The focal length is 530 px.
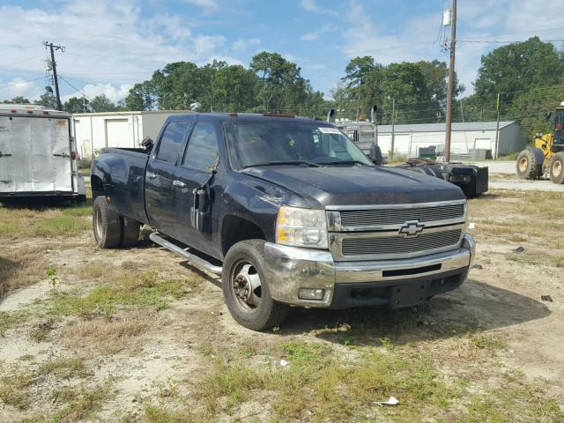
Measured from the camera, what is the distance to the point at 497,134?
5875 cm

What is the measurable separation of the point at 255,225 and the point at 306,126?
164cm

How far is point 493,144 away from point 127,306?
65745 mm

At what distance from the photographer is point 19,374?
3797mm

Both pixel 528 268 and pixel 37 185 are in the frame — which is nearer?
pixel 528 268

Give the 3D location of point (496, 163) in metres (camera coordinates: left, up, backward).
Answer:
(-18.28, 4.09, -44.91)

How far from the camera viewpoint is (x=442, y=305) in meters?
5.48

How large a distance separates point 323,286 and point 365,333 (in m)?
0.85

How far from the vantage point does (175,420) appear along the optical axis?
3.16m

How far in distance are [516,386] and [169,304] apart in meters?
3.32

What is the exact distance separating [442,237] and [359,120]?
20036mm

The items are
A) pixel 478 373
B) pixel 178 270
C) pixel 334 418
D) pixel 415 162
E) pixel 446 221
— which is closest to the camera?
pixel 334 418

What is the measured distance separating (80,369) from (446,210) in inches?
127

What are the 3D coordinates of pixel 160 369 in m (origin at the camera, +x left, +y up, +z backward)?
(0.90, -1.18, -3.92)

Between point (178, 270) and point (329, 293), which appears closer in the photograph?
point (329, 293)

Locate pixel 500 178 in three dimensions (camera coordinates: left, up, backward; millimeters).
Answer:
(-10283, 1552, -24750)

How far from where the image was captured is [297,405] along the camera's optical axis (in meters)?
3.33

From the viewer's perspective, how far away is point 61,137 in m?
12.6

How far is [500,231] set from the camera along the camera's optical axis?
9961 mm

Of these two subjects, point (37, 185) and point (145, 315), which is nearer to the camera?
point (145, 315)

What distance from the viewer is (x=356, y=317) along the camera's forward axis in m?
4.99

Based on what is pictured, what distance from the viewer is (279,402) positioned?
3396mm

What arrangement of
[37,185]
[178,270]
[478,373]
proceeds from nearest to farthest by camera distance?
1. [478,373]
2. [178,270]
3. [37,185]
